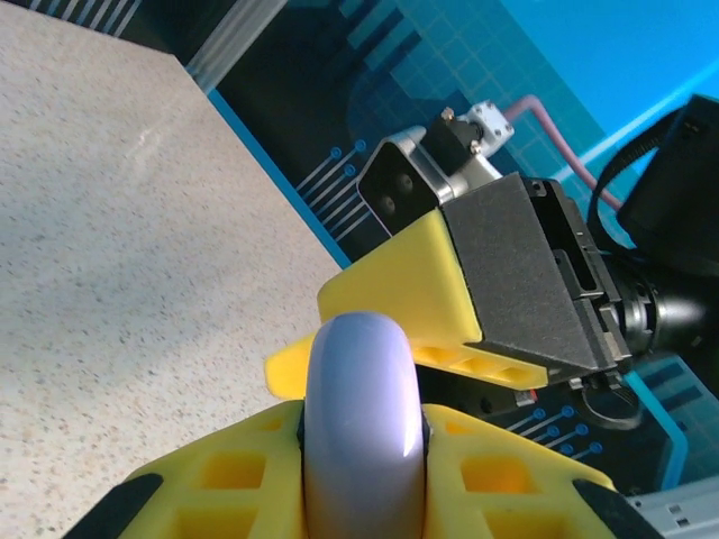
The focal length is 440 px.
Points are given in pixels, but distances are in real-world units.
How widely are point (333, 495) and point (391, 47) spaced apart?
0.694 m

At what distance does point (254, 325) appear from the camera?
1.460 ft

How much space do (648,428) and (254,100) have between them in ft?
2.676

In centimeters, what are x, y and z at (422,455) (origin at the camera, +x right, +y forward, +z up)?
(1.0, 7.1, -3.0)

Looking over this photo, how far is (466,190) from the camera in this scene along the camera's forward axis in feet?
0.626

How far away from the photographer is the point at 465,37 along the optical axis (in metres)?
0.619

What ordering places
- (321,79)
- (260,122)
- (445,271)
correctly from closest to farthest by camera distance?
1. (445,271)
2. (321,79)
3. (260,122)

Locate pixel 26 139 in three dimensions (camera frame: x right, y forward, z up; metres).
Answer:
(-0.281, 0.364, 0.109)

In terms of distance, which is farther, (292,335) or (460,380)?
(292,335)

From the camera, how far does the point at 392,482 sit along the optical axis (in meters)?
0.065

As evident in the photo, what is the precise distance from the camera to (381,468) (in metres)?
0.065

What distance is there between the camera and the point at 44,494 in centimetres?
23.1

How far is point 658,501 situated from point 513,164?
442 mm

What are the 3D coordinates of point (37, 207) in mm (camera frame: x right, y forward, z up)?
(-249, 334, 48)

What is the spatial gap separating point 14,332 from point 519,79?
2.082ft

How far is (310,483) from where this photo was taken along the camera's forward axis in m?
0.068

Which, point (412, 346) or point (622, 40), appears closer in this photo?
point (412, 346)

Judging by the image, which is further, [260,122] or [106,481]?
[260,122]

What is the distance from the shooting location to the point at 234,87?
746 millimetres

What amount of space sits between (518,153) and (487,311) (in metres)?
0.590

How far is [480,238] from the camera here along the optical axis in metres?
0.113

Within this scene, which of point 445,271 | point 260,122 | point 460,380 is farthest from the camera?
point 260,122

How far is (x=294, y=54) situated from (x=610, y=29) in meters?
0.454
